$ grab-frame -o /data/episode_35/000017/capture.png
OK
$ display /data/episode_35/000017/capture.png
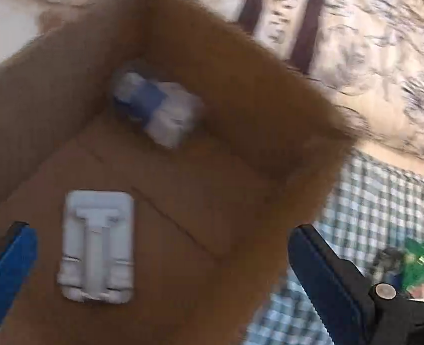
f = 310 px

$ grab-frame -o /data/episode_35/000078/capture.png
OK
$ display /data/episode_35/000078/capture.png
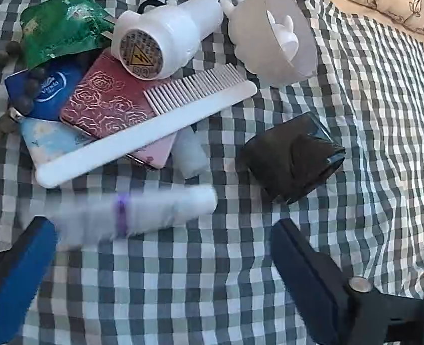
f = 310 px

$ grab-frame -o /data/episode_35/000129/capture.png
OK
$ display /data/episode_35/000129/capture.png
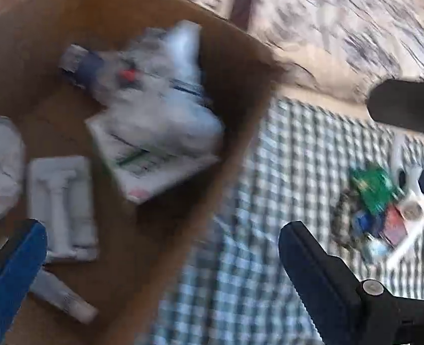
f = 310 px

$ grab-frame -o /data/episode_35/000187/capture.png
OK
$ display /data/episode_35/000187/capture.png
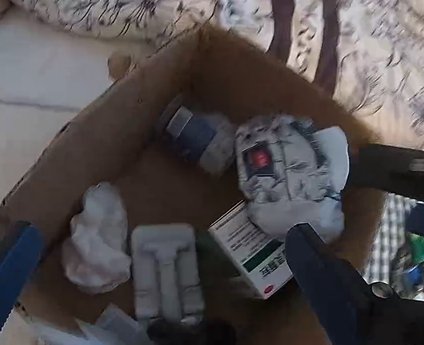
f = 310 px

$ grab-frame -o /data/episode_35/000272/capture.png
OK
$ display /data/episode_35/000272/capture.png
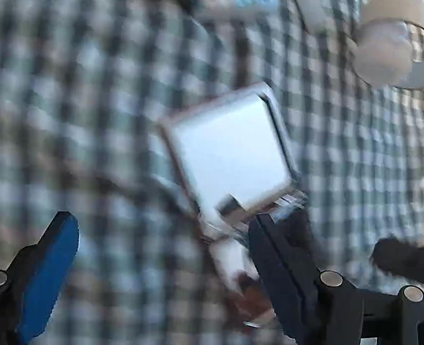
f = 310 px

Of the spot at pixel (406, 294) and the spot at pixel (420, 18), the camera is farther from the spot at pixel (420, 18).
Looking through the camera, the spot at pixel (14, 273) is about 0.069 metres away.
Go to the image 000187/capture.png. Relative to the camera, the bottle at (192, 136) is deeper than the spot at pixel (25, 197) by 0.145 metres.
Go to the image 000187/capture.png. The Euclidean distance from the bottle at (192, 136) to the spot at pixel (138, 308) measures 0.181 metres.
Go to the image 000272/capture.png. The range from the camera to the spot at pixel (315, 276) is 0.079 metres.
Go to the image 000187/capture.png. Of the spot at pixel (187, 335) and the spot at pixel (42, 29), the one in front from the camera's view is the spot at pixel (187, 335).
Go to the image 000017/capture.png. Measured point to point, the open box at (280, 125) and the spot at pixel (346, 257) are 0.167 metres apart.
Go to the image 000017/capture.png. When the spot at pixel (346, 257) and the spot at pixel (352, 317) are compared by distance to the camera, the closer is the spot at pixel (352, 317).
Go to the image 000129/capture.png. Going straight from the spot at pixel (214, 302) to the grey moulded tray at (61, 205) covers 0.174 metres.
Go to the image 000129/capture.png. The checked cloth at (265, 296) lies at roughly 0.302 metres from the camera.
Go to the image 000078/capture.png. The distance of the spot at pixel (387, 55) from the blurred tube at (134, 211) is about 0.368 metres.
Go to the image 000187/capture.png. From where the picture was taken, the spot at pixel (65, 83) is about 0.341 metres away.
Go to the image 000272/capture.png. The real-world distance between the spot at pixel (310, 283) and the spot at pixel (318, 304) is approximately 0.007 metres.
